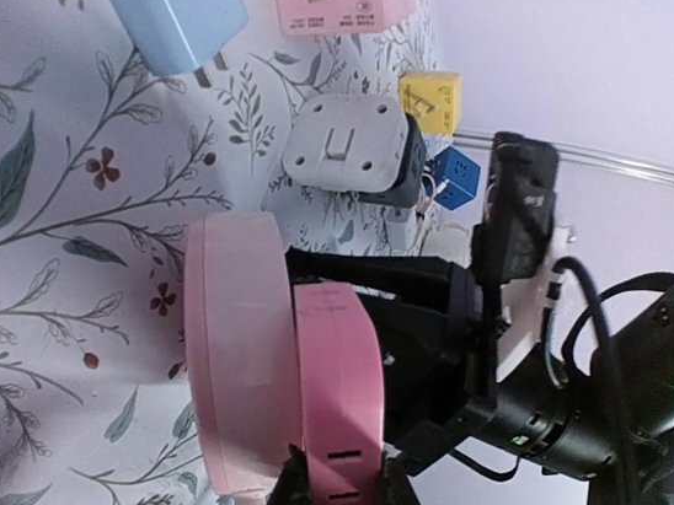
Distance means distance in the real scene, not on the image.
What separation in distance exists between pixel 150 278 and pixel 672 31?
0.649m

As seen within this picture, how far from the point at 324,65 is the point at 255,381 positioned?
22.2 cm

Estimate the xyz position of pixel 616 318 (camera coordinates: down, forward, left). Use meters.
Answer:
(0.126, 0.683, -0.543)

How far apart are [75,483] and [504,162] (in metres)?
0.199

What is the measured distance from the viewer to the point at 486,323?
174 mm

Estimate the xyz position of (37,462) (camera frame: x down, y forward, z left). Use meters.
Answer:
(0.073, 0.109, 0.106)

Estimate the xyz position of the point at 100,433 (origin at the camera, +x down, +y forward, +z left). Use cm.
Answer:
(7.1, 13.8, 9.4)

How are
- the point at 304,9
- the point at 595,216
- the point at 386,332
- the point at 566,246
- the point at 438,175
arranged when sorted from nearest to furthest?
the point at 566,246 → the point at 386,332 → the point at 304,9 → the point at 438,175 → the point at 595,216

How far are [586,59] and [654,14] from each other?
0.144 metres

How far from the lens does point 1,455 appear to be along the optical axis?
9.5 centimetres

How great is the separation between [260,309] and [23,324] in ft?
0.255

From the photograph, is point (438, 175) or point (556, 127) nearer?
point (438, 175)

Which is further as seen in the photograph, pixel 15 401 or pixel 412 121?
pixel 412 121

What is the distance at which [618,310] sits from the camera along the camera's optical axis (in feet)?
2.254

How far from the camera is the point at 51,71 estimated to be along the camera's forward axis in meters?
0.098

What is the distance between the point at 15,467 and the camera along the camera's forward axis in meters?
0.100

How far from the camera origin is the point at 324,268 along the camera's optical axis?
0.660 ft

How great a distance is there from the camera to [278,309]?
11.3cm

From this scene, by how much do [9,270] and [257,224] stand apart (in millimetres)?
83

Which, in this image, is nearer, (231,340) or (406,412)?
(231,340)

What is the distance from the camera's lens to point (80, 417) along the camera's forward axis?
128 millimetres

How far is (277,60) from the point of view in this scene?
0.209 metres

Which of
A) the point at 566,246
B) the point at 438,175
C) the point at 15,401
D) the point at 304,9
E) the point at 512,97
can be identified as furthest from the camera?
the point at 512,97
